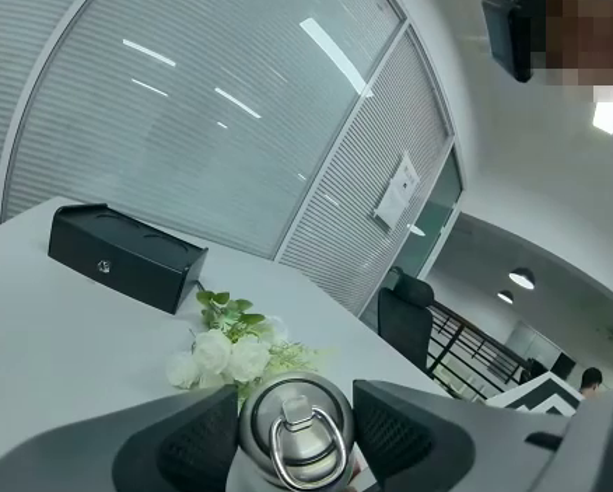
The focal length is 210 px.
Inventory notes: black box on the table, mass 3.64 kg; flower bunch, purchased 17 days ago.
Depth reading at the black box at (125, 255) in inches? Number only.
Answer:
9.6
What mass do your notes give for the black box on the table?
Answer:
The notes give the black box a mass of 3.64 kg.
Find the distance between pixel (395, 185) and the black box at (125, 255). [inches] Number only.
Answer:
58.2
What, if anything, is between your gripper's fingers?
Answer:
A metal bottle top with a ring
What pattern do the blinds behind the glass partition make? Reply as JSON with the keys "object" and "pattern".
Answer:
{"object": "blinds", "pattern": "thin parallel stripes"}
Quick one: pixel (193, 380) or pixel (455, 195), which is farther out from the camera?
Answer:
pixel (455, 195)
Report the point-to-point distance between pixel (193, 380) and pixel (227, 210). [inches] Number only.
Answer:
28.2
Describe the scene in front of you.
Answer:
You are looking across a white table in an office, with a black box and a bunch of white flowers with green leaves on it. Behind the table is a glass partition with blinds, and to the right there is a black chair, a railing and round hanging lights. The view is tilted and curved by the wide lens.
